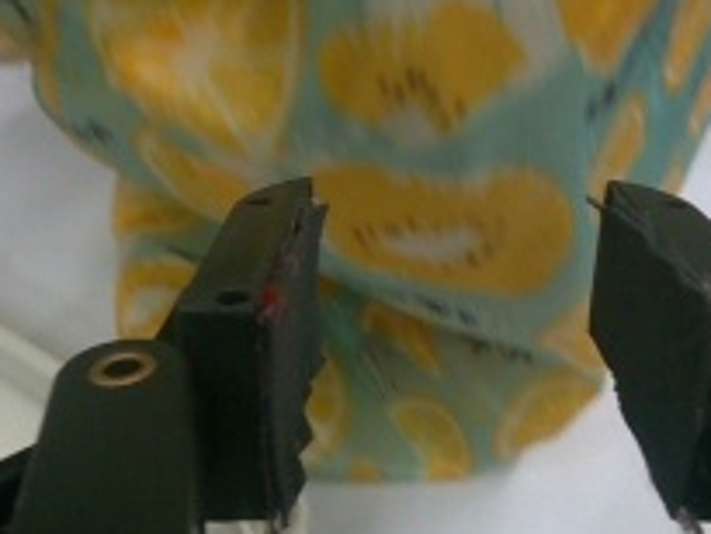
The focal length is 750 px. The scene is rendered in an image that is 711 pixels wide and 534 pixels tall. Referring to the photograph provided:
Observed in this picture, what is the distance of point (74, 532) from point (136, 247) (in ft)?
0.659

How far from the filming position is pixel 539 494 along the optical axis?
0.223m

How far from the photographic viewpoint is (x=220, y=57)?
0.142m

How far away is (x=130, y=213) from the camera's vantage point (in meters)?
0.252

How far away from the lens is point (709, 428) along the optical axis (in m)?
0.077

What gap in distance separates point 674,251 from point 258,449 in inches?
2.00

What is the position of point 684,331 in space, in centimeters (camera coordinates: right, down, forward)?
(3.5, 0.7, 7.9)

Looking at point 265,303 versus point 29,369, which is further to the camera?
point 29,369

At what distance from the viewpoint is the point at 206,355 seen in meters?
0.077

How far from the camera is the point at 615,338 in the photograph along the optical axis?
0.317 ft

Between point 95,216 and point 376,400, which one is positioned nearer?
point 376,400

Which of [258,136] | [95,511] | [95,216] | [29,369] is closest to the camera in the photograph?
[95,511]

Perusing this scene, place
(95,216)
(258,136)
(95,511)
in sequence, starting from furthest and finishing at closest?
(95,216), (258,136), (95,511)

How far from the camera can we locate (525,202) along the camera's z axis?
14.3 cm

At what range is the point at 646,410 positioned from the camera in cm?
8.8

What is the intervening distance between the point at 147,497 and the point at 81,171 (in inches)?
10.26

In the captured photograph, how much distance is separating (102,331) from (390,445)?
0.105 m

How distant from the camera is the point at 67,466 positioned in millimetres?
62

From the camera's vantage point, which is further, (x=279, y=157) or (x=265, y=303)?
(x=279, y=157)

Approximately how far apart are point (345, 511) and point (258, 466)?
15.1cm

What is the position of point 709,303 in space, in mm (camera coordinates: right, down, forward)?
(35, 4, 74)

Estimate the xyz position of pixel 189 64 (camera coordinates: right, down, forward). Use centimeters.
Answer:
(-3.2, -3.9, 14.5)

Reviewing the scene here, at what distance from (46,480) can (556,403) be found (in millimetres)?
163
